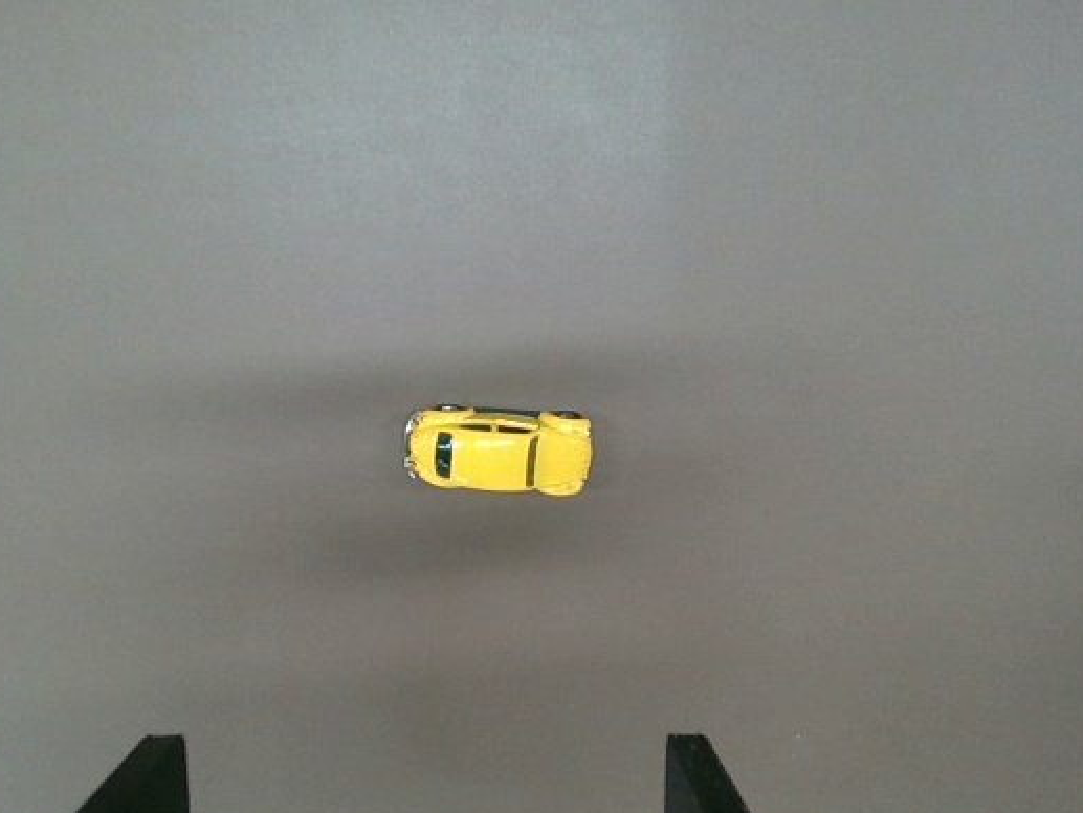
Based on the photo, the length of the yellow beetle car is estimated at 108 millimetres.
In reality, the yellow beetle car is 48 millimetres wide.
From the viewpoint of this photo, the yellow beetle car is 454 millimetres away.
